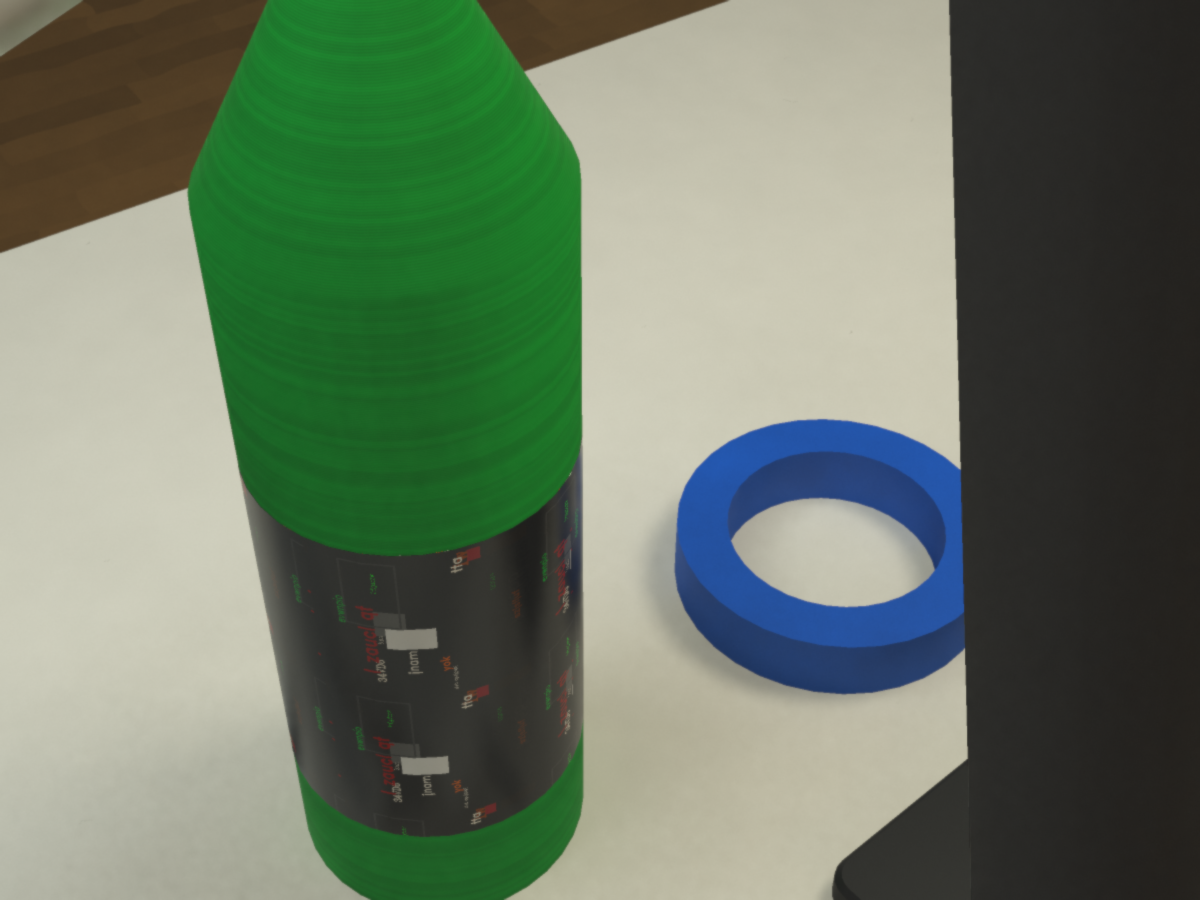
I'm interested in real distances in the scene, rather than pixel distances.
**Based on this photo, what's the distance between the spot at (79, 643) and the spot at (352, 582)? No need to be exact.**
That's roughly 21 cm.

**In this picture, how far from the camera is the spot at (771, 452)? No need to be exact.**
The spot at (771, 452) sits about 62 cm away.

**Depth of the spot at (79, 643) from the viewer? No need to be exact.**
The camera is 59 cm from the spot at (79, 643).

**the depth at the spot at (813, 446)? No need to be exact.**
Approximately 63 cm.

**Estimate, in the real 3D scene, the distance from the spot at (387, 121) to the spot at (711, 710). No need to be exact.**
Approximately 28 cm.

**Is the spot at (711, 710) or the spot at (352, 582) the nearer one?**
The spot at (352, 582).

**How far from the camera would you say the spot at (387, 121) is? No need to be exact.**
Close to 34 cm.

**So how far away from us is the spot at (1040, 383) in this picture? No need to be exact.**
17 cm from the camera.

